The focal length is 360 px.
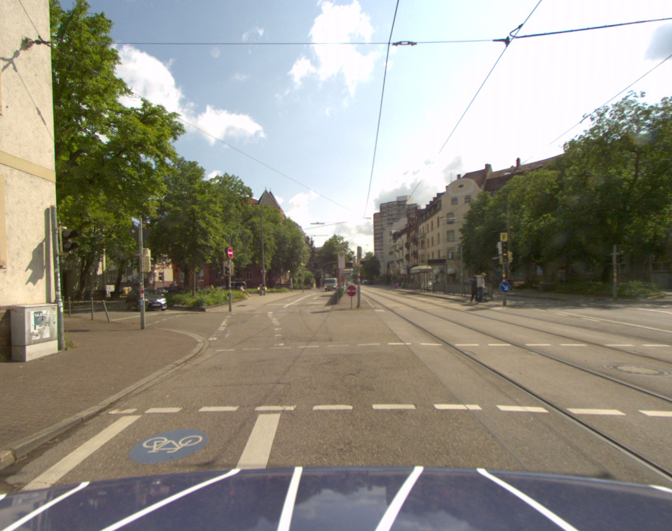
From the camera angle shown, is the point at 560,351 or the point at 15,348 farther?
the point at 560,351

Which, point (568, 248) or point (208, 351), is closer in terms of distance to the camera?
point (208, 351)

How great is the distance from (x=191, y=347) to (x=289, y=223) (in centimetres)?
5726

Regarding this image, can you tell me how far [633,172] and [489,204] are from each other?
2652 cm

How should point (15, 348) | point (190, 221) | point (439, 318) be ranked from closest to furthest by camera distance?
point (15, 348), point (439, 318), point (190, 221)

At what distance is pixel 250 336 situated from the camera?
446 inches

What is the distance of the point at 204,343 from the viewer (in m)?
10.4

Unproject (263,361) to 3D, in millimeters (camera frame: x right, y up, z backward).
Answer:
(-1645, -2114, -7593)

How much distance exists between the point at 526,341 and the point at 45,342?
11.1 m

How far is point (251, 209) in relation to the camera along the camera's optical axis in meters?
49.0

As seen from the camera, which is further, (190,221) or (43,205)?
(190,221)

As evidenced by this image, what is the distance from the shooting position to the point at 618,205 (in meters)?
24.4

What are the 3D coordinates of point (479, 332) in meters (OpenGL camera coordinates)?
(4.11, -1.99, -10.82)

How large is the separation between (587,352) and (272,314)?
14.3m

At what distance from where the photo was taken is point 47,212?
7.38 m

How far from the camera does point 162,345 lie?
977cm

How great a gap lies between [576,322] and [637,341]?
3458 millimetres

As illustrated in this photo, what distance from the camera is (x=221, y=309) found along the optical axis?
22.8 meters

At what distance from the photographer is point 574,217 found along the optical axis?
24.2 meters

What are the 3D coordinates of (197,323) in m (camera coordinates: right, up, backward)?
(-6.21, -2.60, -15.04)

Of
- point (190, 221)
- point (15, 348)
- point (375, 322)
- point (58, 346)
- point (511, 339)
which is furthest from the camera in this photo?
point (190, 221)

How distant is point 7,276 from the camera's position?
6.41 m

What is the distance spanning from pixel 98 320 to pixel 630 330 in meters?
21.6
